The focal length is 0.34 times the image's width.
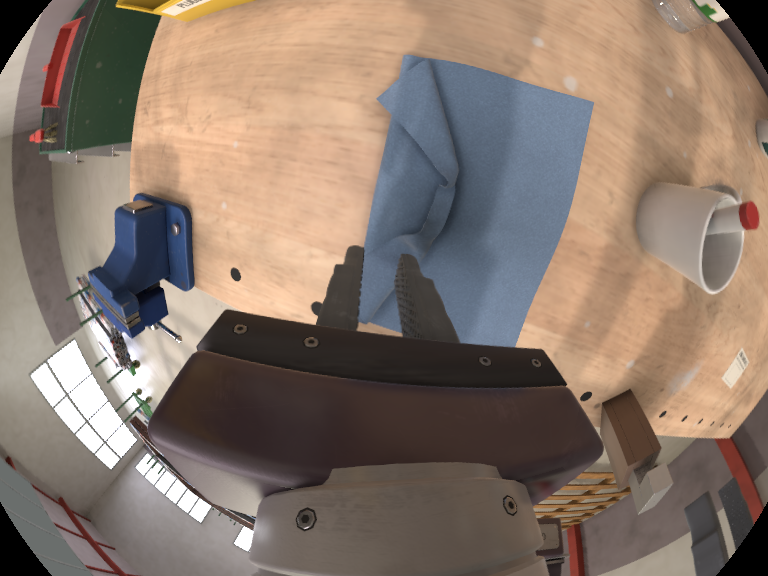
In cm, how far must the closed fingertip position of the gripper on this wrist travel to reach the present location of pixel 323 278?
10.2

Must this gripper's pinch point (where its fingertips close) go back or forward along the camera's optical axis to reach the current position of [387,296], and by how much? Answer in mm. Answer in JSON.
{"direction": "forward", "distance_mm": 60}

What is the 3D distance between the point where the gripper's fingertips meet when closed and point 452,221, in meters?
0.08

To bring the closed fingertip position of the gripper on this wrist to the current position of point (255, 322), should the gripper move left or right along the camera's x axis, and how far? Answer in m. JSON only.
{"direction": "left", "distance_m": 0.034}

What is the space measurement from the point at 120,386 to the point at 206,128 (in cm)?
830.6

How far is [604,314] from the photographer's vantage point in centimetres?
21.2

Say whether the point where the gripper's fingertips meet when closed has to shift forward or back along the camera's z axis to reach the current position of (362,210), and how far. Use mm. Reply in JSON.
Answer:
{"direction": "forward", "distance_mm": 45}

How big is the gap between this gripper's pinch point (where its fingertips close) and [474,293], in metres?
0.10

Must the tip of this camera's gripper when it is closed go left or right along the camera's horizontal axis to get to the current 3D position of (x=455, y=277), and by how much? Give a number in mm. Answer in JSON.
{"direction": "right", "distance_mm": 68}

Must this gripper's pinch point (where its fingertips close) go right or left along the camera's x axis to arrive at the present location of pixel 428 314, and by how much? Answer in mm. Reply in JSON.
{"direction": "right", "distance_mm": 22}

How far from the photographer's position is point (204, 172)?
0.25 metres

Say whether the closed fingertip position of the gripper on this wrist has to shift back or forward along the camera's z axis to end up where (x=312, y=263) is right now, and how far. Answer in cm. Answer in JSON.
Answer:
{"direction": "forward", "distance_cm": 7.9}

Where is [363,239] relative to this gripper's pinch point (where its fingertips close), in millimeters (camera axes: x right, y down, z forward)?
(-16, -29, 56)

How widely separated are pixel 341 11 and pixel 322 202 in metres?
0.20

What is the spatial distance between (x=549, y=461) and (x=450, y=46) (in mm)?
265

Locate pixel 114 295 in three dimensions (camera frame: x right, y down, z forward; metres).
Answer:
(-0.340, 0.009, 0.210)

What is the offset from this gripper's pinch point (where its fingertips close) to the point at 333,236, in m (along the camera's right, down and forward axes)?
(-0.045, -0.034, 0.062)

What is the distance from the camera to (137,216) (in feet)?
0.72

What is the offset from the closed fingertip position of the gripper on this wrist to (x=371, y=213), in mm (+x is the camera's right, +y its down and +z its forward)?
(-8, -48, 36)

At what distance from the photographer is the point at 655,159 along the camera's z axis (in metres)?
0.14
